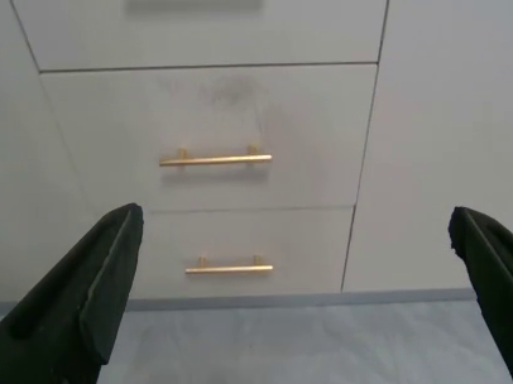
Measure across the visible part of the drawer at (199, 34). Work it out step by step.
Real size ≈ 38.2 cm
Opposite edges: (27, 34), (380, 34)
Size in pixels = 380 - 27 = 353 px
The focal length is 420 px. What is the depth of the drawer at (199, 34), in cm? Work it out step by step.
Depth = focal length × real size / size in pixels = 420 × 38.2 / 353 = 45.5 cm
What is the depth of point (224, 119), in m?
0.52
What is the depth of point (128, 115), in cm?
51.7
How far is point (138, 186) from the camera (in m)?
0.60
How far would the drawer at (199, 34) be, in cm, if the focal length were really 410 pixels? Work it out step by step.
Depth = focal length × real size / size in pixels = 410 × 38.2 / 353 = 44.4 cm
